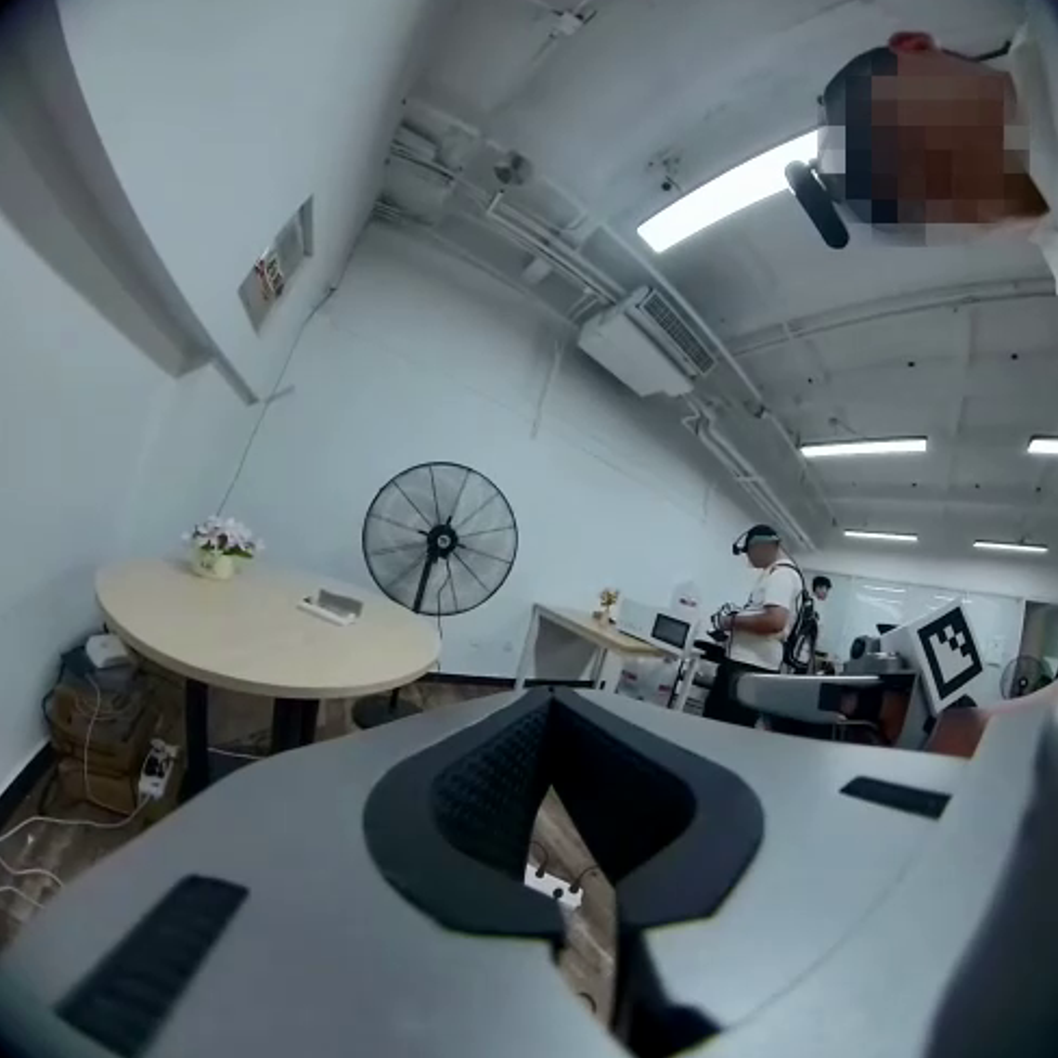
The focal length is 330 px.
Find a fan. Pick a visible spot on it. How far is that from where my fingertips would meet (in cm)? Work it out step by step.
Where the fingertips would meet: at (569, 675), depth ≈ 11.0 cm
Fan: at (439, 527), depth ≈ 162.7 cm
Ahead = object depth − fingertip depth = 162.7 − 11.0 = 151.7 cm
Right of the fingertips ≈ -56.0 cm
Down from the fingertips ≈ -3.9 cm
Distance = √(ahead² + right² + down²) = √(151.7² + (-56.0)² + (-3.9)²) = 161.8 cm
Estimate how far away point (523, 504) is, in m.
2.608
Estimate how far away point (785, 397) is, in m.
3.351
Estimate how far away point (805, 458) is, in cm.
365.4
